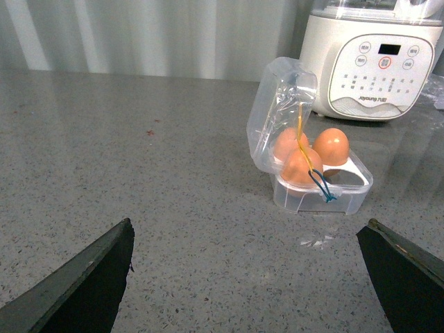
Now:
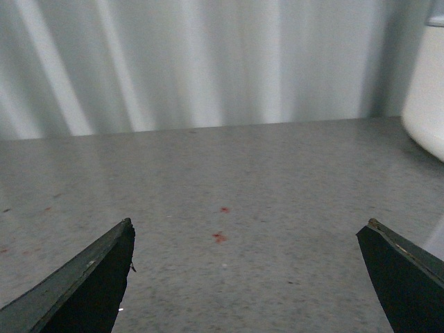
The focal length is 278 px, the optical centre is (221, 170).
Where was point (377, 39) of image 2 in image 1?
[290, 20]
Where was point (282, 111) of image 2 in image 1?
[217, 68]
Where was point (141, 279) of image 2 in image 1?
[88, 151]
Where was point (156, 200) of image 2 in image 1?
[104, 115]
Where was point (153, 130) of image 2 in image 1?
[107, 73]
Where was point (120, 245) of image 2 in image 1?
on the gripper
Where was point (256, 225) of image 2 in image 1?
[174, 131]
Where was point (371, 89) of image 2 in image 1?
hidden
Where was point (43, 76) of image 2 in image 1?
[2, 5]
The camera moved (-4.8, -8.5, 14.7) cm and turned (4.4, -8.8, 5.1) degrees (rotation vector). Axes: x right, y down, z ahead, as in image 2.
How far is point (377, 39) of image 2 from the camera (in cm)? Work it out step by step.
Match in image 1: (290, 20)
Lens distortion: small
Corrected for the turn = (290, 20) rotated by (-4.4, 8.8, -5.1) degrees = (321, 33)
Shift in x = 321 − 377 = -56 px
Pixels from centre = 321 − 221 = 100 px
Depth = (focal length × move right − pixels from centre × move ahead) ÷ shift = (278 × (-4.8) − 100 × 14.7) ÷ (-56) = (-1334.4 − 1470) ÷ (-56) = -2804.4 ÷ (-56) = 50.1 cm
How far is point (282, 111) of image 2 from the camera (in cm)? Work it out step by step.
Match in image 1: (217, 68)
Lens distortion: small
Corrected for the turn = (217, 68) rotated by (-4.4, 8.8, -5.1) degrees = (251, 90)
Shift in x = 251 − 282 = -31 px
Pixels from centre = 251 − 221 = 30 px
Depth = (focal length × move right − pixels from centre × move ahead) ÷ shift = (278 × (-4.8) − 30 × 14.7) ÷ (-31) = (-1334.4 − 441) ÷ (-31) = -1775.4 ÷ (-31) = 57.3 cm
